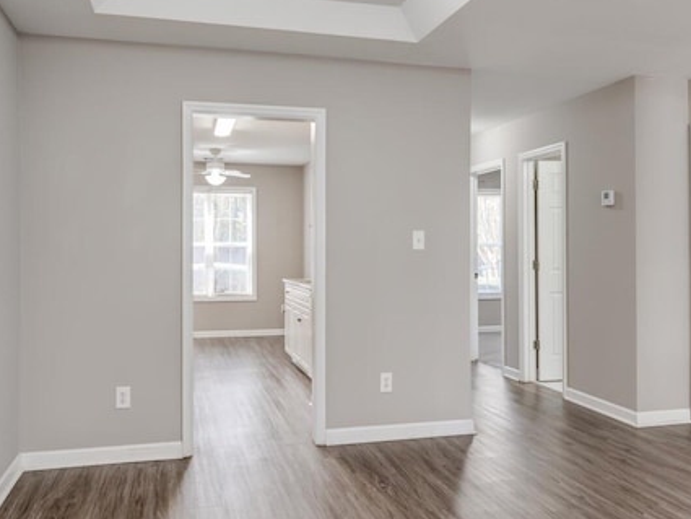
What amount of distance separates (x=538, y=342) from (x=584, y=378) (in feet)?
3.09

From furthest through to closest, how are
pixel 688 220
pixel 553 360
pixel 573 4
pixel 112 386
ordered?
pixel 553 360, pixel 688 220, pixel 112 386, pixel 573 4

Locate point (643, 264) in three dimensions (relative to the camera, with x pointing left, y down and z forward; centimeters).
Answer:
(-205, 3, 459)

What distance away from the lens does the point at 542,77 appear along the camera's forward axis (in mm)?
4603

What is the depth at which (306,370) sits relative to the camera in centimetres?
644

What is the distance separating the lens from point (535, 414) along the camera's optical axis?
4.91 meters

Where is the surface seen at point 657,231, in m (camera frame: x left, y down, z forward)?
(-2.17, -0.19, 4.62)

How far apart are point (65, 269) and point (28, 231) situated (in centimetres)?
28

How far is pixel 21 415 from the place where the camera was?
3730 mm

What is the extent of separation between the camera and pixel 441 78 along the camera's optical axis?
4.42 metres

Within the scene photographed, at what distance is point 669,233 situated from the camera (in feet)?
15.3

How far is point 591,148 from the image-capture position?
508cm

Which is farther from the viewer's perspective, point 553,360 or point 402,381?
point 553,360

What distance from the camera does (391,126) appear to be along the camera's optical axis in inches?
170

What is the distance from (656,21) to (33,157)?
3433 millimetres

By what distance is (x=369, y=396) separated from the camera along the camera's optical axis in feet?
14.1

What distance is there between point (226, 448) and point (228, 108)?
6.75ft

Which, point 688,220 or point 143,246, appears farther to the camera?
point 688,220

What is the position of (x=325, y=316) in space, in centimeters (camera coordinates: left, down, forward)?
(12, 36, 421)

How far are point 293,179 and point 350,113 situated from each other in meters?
5.58

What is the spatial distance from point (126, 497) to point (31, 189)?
173cm

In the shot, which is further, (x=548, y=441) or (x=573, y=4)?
(x=548, y=441)

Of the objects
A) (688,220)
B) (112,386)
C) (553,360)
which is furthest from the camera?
(553,360)
